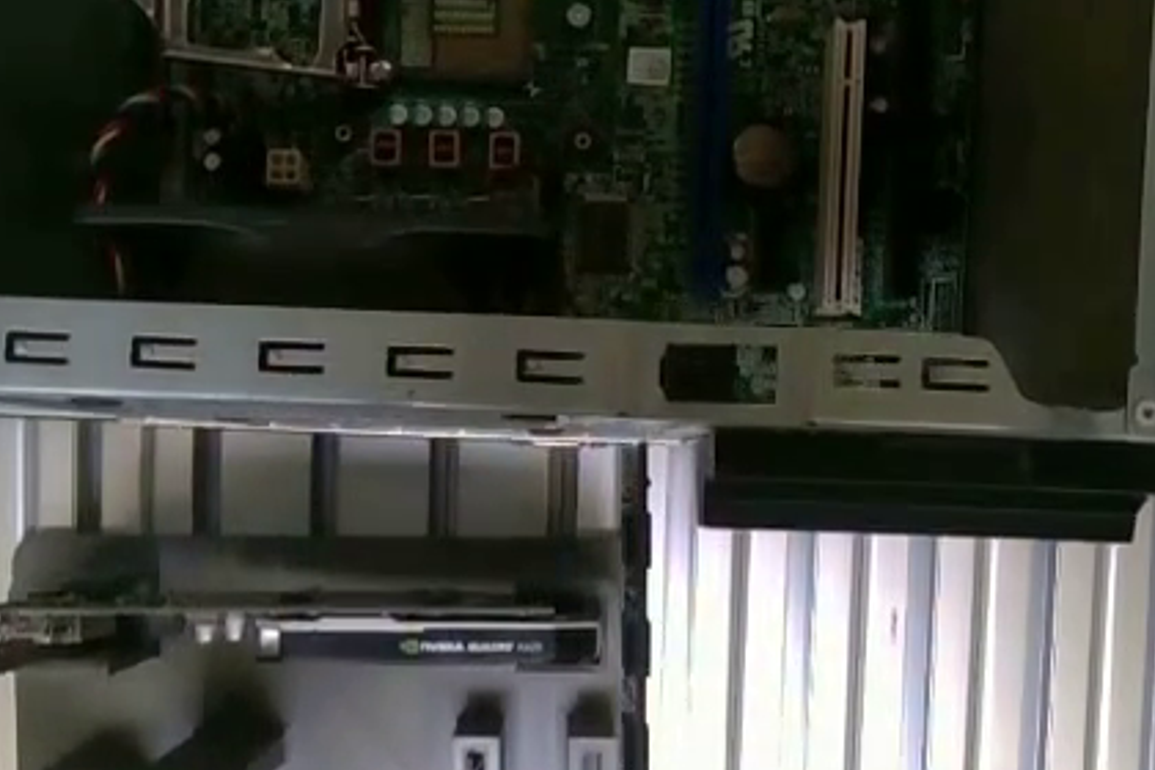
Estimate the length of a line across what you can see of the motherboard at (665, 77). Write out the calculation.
Real size ~ 24.8 cm
Edge pixels: (163, 61), (971, 87)
Size in pixels = sqrt((971 - 163)**2 + (87 - 61)**2) = 808 px
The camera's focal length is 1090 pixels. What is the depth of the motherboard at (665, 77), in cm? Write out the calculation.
Depth = focal length * real size / size in pixels = 1090 * 24.8 / 808 = 33.5 cm
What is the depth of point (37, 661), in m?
0.300
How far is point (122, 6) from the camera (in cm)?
30.7
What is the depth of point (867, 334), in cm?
18.3
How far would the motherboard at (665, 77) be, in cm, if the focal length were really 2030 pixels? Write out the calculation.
Depth = focal length * real size / size in pixels = 2030 * 24.8 / 808 = 62.3 cm
